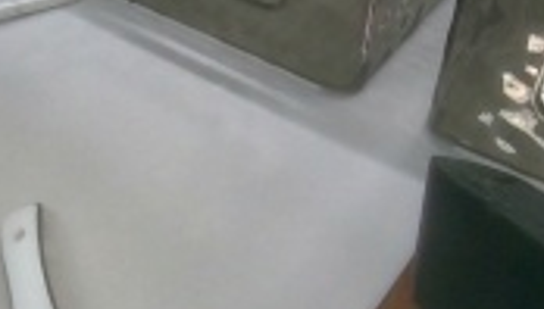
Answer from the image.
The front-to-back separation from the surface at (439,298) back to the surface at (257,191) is 16 centimeters.
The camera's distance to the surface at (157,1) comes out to 32 centimeters.
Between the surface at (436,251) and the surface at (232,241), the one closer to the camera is the surface at (436,251).
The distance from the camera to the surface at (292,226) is 25 centimeters.
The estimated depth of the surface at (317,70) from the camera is 29 centimeters.
